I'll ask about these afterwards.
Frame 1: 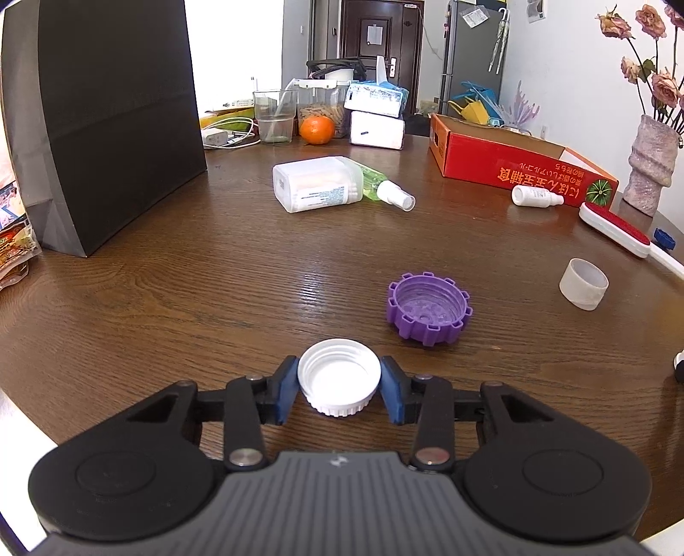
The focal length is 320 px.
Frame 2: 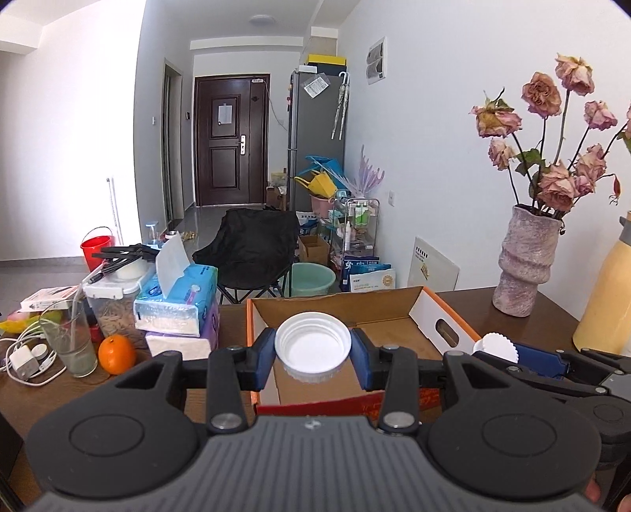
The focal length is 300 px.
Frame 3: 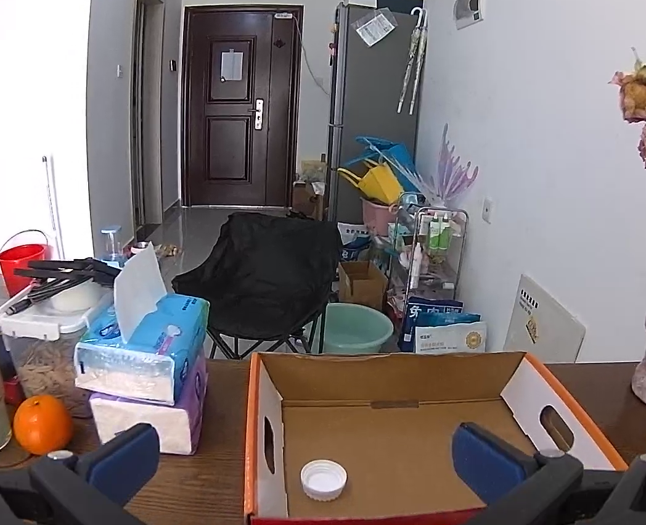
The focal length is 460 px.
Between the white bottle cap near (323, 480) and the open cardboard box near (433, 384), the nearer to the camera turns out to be the white bottle cap.
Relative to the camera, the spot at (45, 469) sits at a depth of 76 millimeters.
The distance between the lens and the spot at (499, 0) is 1618 millimeters.
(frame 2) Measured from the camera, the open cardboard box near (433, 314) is 489 millimeters away.
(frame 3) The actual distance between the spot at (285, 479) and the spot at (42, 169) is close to 2591 millimeters.
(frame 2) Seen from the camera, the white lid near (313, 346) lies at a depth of 143 millimeters.
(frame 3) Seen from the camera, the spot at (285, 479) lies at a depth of 388 millimeters.
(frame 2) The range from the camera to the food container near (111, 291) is 362 millimeters.
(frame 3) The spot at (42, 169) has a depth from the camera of 2292 millimeters.
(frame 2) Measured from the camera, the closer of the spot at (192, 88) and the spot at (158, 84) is the spot at (158, 84).
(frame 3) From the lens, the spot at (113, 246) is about 2635 millimeters away.
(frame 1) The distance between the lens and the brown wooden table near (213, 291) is 221 millimeters.
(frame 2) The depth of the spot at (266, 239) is 1657 millimeters.
